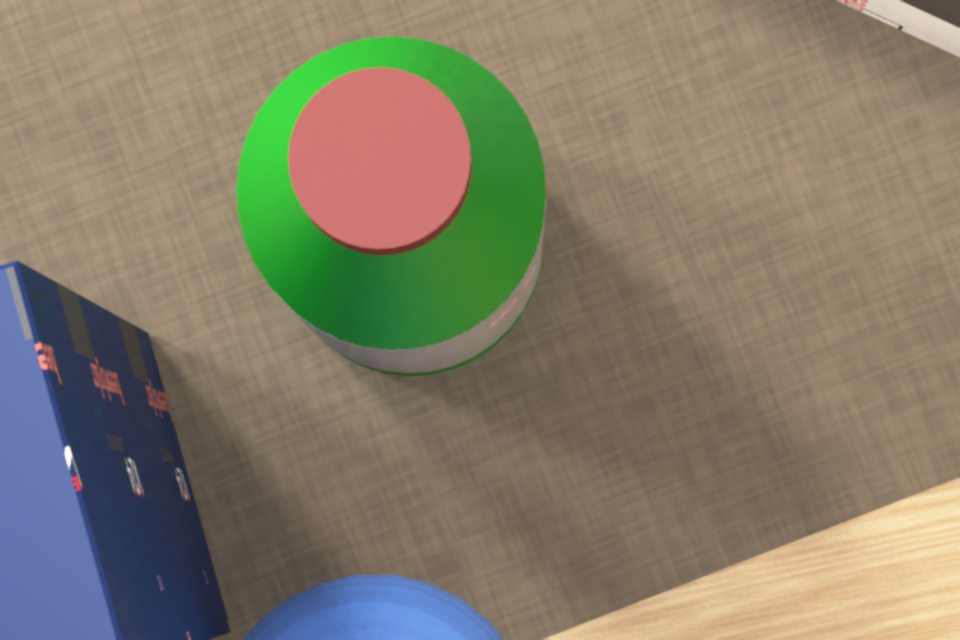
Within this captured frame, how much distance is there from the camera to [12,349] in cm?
53.7

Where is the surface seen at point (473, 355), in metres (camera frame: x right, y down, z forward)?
(-0.001, 0.007, 0.709)

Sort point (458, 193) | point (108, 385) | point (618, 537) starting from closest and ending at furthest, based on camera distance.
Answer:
point (458, 193)
point (108, 385)
point (618, 537)

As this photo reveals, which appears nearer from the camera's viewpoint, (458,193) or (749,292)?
(458,193)

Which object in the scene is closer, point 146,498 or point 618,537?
point 146,498

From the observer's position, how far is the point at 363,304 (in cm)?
59.7

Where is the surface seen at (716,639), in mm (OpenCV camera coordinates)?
(50, 68, 725)

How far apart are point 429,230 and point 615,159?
177 mm

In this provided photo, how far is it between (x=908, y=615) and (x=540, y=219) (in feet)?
0.530

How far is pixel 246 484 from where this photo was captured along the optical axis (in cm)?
72.8

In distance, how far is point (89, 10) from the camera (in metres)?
0.735

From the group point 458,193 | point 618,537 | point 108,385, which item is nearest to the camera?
point 458,193

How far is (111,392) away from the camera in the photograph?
0.622m

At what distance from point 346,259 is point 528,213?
3.9 cm

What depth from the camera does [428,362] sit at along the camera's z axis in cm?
67.9

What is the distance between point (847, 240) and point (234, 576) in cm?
14.9

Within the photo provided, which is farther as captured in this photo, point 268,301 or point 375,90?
point 268,301

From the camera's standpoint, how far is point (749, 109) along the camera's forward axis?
28.80 inches

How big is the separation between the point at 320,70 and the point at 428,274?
4.4 cm

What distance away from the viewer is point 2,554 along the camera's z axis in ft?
1.755

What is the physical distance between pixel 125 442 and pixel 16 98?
0.137m

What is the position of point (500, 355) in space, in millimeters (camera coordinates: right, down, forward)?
(4, 8, 729)

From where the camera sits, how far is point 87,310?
0.621 meters
